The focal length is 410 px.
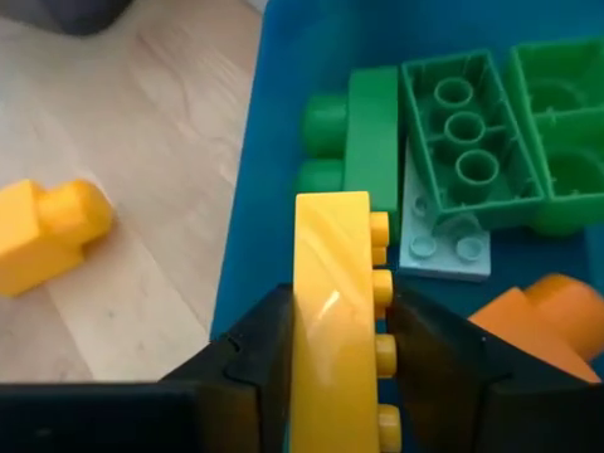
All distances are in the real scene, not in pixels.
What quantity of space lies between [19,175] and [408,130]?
0.654ft

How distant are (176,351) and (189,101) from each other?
0.129 meters

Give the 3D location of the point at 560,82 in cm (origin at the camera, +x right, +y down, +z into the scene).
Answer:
(8.8, -4.9, 13.9)

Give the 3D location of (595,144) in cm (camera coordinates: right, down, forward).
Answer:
(9.4, -2.6, 13.1)

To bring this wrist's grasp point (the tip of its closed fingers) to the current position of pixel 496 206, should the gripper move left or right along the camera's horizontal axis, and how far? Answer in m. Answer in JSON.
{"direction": "right", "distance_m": 0.049}

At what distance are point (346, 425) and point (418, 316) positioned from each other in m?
0.028

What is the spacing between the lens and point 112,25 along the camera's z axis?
0.253 m

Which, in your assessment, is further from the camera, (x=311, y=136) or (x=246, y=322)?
(x=311, y=136)

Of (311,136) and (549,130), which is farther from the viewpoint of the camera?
(311,136)

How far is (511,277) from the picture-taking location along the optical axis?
15.1cm

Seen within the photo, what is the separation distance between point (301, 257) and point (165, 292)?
0.308 feet

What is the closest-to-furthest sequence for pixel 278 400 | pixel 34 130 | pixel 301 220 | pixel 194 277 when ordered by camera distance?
pixel 278 400
pixel 301 220
pixel 194 277
pixel 34 130

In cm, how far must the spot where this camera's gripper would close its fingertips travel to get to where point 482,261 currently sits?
6.1

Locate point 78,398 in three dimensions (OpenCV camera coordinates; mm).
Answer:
(-19, 15, 34)

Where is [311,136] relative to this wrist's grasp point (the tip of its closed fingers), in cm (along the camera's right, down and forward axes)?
(-0.6, -5.3, 4.5)

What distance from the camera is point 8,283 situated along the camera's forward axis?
0.172 m

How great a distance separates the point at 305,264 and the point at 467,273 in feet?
0.231

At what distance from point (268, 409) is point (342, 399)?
0.090 feet

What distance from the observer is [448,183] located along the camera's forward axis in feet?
0.443

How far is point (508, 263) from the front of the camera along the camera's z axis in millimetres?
153

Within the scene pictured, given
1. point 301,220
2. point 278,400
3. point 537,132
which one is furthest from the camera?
point 537,132

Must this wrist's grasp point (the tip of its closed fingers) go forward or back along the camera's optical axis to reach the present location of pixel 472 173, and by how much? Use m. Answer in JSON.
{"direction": "forward", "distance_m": 0.025}

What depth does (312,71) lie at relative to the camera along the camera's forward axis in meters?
0.162

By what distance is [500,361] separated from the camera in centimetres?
6.3

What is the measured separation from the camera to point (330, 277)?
0.323ft

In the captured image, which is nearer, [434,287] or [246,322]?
[246,322]

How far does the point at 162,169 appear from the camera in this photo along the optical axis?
200 millimetres
